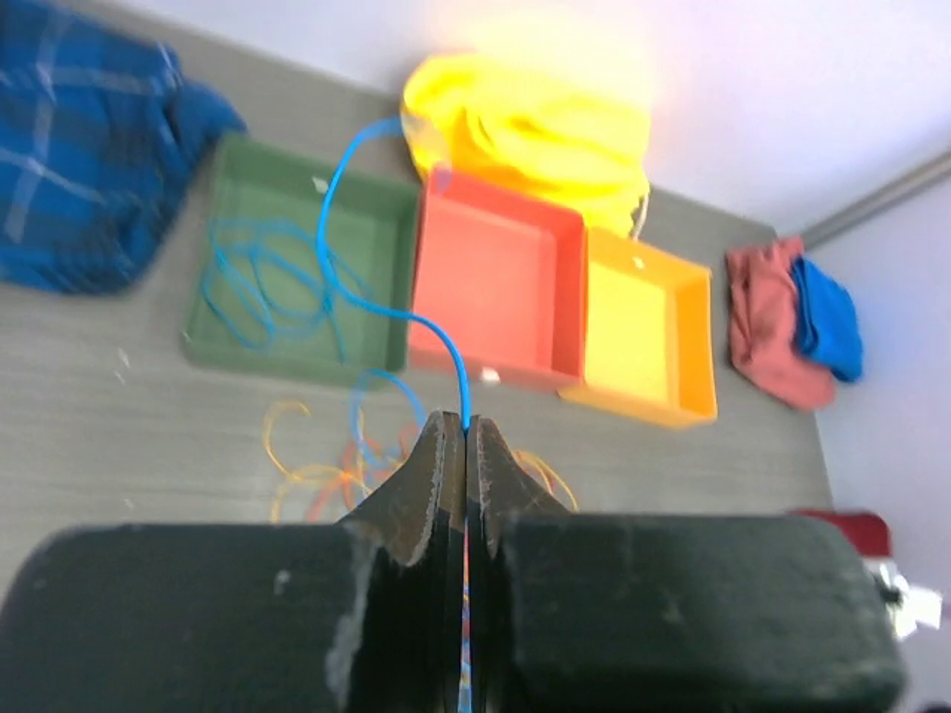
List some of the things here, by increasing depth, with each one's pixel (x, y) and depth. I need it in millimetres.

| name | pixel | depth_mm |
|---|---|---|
| blue cloth | [104, 135] | 503 |
| yellow string | [317, 477] | 509 |
| yellow cloth | [537, 134] | 605 |
| green box | [372, 225] | 616 |
| red box | [501, 271] | 654 |
| yellow box | [648, 343] | 729 |
| blue cloth | [826, 333] | 756 |
| red cloth | [764, 296] | 785 |

